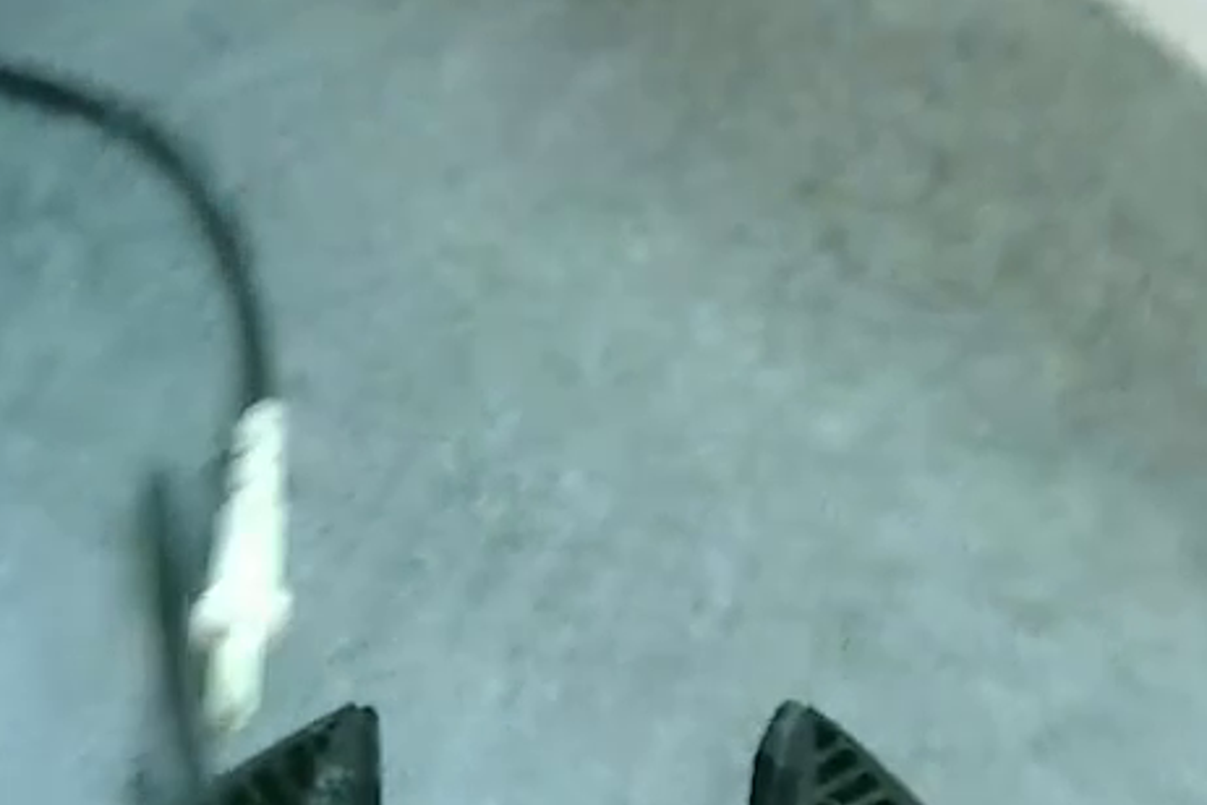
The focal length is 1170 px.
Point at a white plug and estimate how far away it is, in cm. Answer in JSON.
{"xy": [239, 615], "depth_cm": 20.6}
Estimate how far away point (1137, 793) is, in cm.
26.9
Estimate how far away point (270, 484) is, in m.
0.217
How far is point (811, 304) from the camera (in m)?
0.260
